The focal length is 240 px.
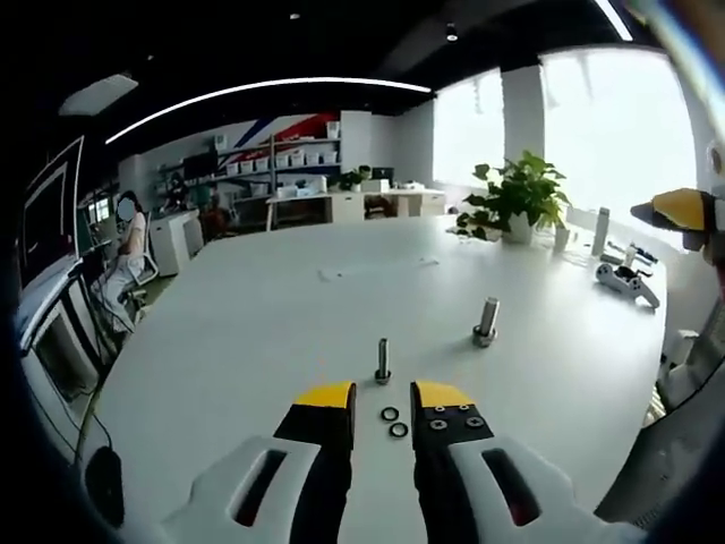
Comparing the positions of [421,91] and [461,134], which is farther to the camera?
[421,91]

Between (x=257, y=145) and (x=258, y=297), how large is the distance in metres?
4.775

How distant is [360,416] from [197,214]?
12.783 ft

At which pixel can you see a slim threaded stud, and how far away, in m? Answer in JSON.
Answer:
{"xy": [382, 360], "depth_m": 0.246}

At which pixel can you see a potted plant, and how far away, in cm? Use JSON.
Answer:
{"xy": [517, 195], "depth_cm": 71.9}

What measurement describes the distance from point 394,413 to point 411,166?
499.1 centimetres

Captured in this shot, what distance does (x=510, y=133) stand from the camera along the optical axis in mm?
2238

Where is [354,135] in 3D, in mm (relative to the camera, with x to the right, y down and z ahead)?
(-509, -2890, 4299)

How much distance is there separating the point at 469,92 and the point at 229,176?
458.1 centimetres

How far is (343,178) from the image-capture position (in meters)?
3.245

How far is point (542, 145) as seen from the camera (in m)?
1.877

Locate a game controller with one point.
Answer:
(628, 280)

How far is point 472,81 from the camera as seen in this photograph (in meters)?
2.549

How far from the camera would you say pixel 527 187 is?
69.9 cm

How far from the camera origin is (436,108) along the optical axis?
350.5 centimetres

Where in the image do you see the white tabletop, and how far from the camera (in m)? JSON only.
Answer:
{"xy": [261, 340], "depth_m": 0.321}

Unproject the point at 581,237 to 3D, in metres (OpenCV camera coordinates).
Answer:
(1.236, -0.235, 1.052)

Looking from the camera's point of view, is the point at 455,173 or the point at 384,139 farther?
the point at 384,139

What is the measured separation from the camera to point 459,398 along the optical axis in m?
0.092

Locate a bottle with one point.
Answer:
(598, 231)

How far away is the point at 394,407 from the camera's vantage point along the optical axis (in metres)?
0.227

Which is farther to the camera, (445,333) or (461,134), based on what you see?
(461,134)
